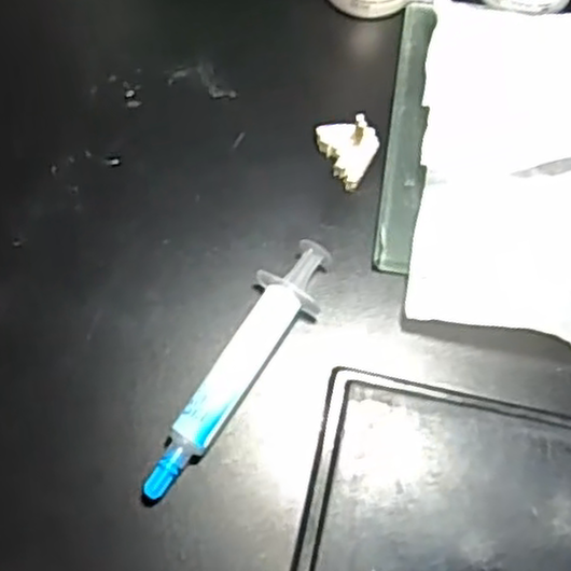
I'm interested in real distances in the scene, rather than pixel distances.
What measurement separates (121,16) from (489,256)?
22.2 cm

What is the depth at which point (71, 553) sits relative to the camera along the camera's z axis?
1.029 ft

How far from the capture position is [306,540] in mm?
299

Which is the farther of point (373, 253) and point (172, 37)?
point (172, 37)

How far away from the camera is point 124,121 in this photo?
384 millimetres

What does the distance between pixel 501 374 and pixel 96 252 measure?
0.600ft

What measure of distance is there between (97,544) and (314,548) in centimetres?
8.6

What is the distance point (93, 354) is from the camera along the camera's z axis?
0.34 m

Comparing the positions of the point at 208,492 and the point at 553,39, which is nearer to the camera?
the point at 208,492

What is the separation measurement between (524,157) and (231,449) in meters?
0.18

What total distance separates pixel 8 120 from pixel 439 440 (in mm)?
247

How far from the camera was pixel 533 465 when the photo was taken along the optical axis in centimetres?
30.2

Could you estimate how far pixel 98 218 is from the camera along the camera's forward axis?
0.36 m

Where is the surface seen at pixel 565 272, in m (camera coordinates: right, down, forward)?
(0.120, -0.006, 0.346)

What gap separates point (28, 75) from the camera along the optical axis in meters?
0.39

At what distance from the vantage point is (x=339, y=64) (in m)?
0.40

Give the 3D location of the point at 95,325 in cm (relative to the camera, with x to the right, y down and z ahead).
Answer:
(-8.2, 1.7, 34.5)

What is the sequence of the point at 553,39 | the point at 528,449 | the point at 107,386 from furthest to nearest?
the point at 553,39, the point at 107,386, the point at 528,449

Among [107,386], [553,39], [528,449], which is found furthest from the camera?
[553,39]

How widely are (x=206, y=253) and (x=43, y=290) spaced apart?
0.238 ft

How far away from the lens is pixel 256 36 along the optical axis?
40.8 cm

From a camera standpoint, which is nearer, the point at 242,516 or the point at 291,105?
the point at 242,516

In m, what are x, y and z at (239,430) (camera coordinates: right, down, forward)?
(-0.019, 0.059, 0.331)
